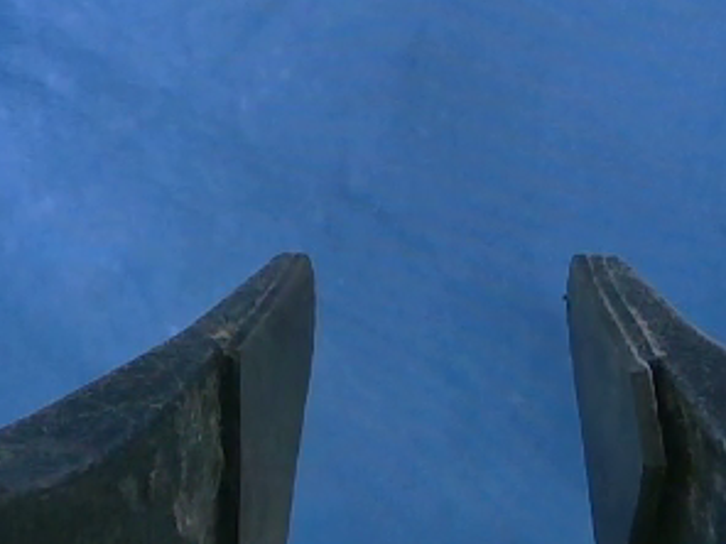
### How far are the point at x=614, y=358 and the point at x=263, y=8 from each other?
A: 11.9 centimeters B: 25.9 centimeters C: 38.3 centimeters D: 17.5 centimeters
D

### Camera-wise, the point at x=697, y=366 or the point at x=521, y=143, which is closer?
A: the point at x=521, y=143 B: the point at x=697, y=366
B

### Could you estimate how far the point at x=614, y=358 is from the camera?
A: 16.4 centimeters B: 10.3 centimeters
B

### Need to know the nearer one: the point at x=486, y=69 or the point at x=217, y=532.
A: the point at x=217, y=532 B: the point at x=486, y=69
A

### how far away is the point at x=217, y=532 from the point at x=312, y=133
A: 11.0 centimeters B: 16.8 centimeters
B

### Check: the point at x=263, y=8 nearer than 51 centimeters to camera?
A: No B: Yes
B

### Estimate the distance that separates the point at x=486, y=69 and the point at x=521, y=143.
2.1 centimeters.

